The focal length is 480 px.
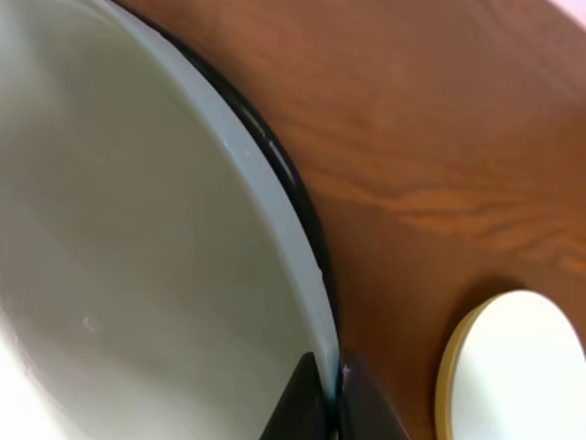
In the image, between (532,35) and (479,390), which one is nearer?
(479,390)

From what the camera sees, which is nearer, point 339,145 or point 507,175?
point 339,145

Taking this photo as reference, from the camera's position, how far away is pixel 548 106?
0.535 m

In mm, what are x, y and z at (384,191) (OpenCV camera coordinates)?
(72, -23, 371)

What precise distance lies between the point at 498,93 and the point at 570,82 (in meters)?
0.167

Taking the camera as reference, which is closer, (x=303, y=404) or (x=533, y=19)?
(x=303, y=404)

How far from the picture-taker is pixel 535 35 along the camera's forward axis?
1.800ft

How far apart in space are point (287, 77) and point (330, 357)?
0.286 metres

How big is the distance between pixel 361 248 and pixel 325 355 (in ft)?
0.865

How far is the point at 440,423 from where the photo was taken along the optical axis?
344mm

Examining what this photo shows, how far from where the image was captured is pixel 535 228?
472 mm

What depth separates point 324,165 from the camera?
34.4 centimetres

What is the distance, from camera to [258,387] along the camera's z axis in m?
0.108

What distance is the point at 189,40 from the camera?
30.7cm

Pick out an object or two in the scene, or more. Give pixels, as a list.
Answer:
- pale mint plate (75, 247)

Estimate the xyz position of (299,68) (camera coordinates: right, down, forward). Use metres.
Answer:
(0.005, -0.112, 0.350)

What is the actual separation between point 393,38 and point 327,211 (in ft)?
0.599

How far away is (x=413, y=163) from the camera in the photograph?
0.395 meters
